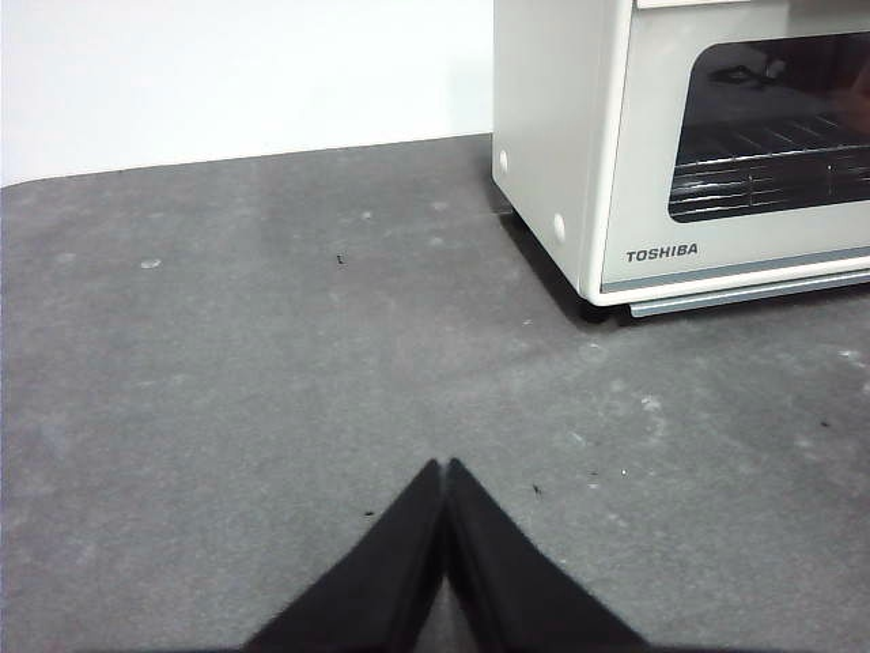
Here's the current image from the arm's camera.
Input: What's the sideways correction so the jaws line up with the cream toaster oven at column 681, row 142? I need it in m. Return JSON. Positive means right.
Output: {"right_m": 0.116}
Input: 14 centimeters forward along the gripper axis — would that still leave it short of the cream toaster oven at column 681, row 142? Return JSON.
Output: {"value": true}
